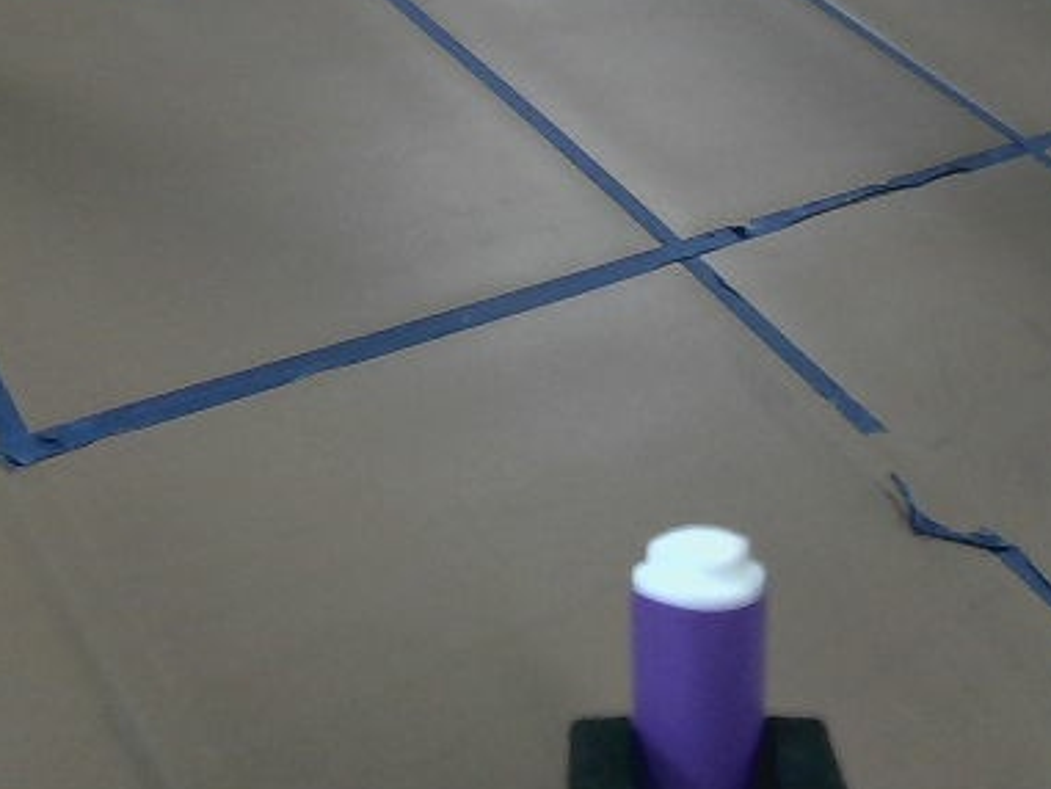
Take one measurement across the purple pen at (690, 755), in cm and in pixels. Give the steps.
Physical size: about 1.3 cm
Endpoints: (644, 755), (754, 755)
Size in the image = 754 - 644 = 110 px
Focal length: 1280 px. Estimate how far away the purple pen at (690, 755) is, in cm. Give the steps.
Distance from the camera = focal length * physical size / size in the image = 1280 * 1.3 / 110 = 15.1 cm
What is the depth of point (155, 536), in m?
0.330
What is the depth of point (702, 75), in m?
0.602
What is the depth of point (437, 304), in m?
0.428
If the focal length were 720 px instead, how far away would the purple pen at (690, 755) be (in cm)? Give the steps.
Distance from the camera = focal length * physical size / size in the image = 720 * 1.3 / 110 = 8.5 cm
